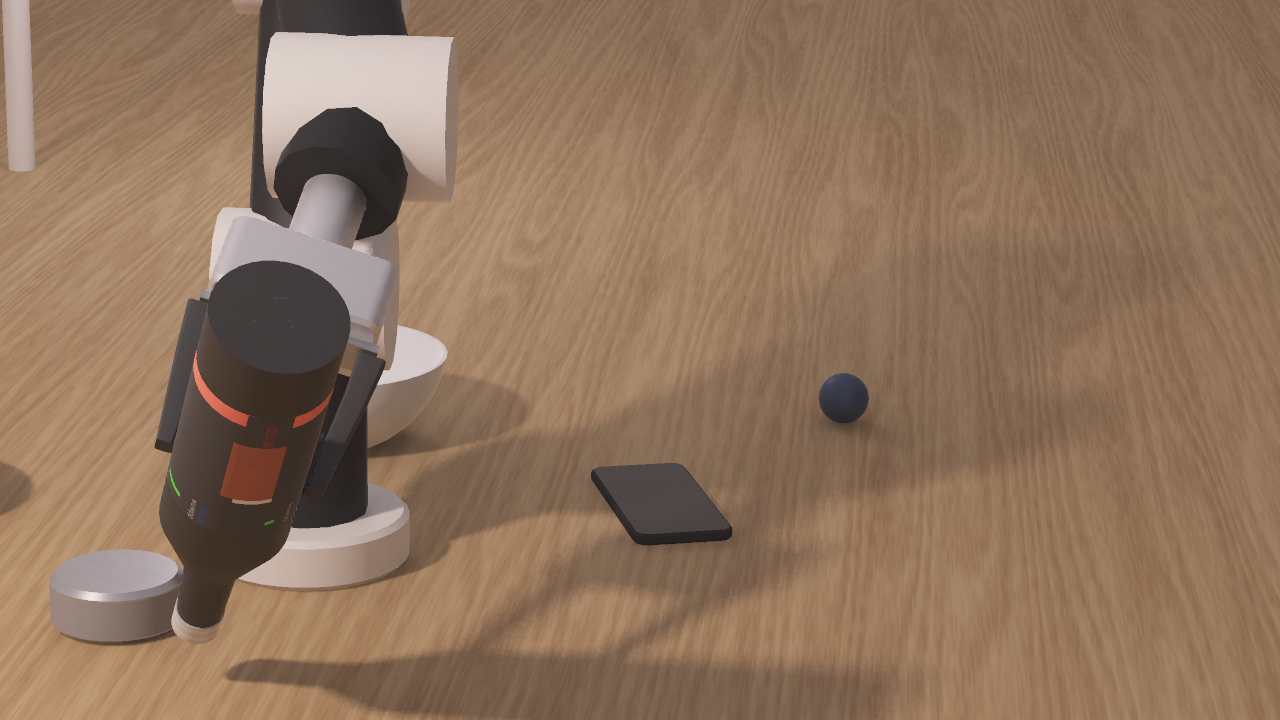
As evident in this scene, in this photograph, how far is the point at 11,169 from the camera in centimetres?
299.3

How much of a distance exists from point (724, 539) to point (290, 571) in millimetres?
314

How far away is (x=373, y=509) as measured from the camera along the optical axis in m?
1.925

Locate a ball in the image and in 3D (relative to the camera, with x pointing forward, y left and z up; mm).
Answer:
(843, 398), at (2222, -160, -30)

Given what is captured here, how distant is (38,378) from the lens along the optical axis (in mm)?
2301

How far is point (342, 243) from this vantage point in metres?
1.710

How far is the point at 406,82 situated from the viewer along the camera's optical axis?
1.750 metres

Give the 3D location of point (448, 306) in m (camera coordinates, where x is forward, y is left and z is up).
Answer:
(2.537, 0.172, 0.048)

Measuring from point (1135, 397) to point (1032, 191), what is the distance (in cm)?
72.6

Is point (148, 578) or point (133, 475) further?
point (133, 475)

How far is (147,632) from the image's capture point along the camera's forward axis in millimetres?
1778

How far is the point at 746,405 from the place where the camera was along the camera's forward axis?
2282mm

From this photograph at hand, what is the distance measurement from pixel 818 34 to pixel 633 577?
207.6 centimetres

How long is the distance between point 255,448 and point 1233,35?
106.59 inches

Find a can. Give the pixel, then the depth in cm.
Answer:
(114,596), 176.6 cm

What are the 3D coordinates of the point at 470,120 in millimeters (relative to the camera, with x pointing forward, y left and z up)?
(3293, 198, 279)

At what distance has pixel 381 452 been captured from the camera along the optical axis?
214.7cm

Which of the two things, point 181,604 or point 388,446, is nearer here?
point 181,604
